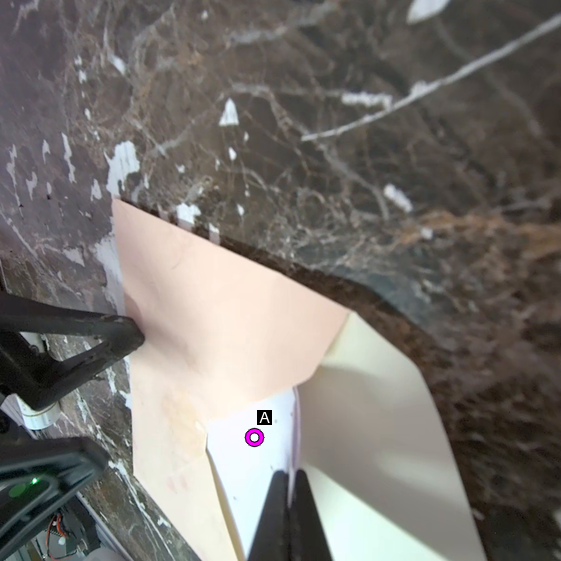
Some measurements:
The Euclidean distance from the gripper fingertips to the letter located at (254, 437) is 2.3 cm.
